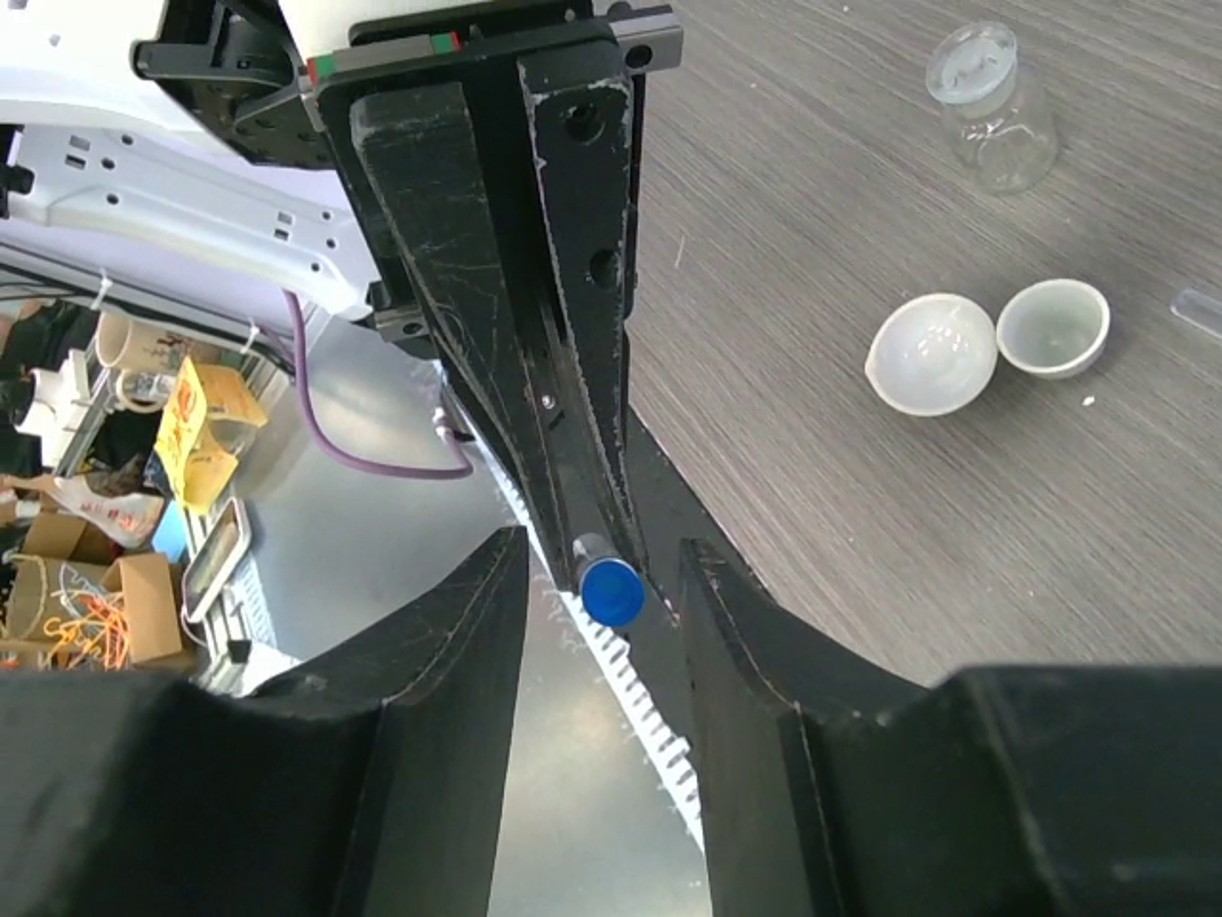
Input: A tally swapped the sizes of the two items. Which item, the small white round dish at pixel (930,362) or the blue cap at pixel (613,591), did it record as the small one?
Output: the small white round dish
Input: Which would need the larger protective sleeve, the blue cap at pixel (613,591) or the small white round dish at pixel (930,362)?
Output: the small white round dish
